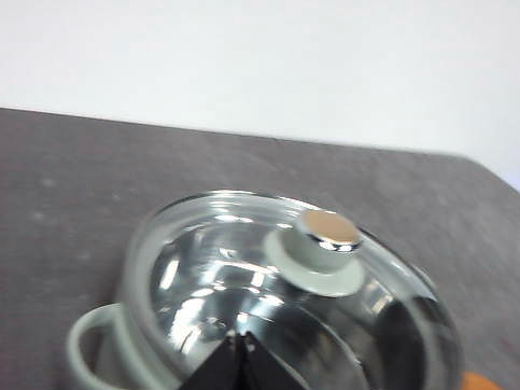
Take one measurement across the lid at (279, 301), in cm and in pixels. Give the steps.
Real size ≈ 24.0 cm
Opposite edges: (129, 254), (460, 358)
Size in the image = sqrt((460 - 129)^2 + (358 - 254)^2) = 347 px
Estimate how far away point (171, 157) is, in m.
0.735
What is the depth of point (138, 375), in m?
0.268
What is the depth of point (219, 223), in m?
0.402
